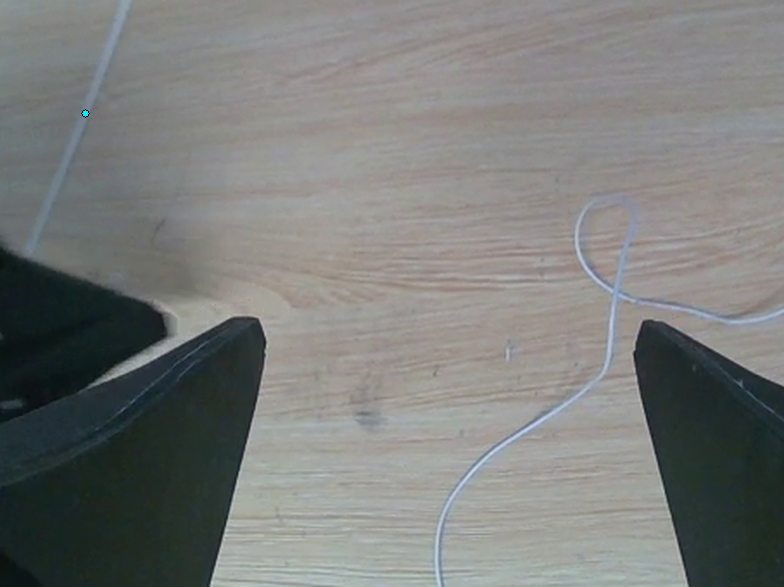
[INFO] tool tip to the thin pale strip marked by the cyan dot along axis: 213 mm
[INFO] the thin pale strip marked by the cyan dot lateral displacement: left by 215 mm
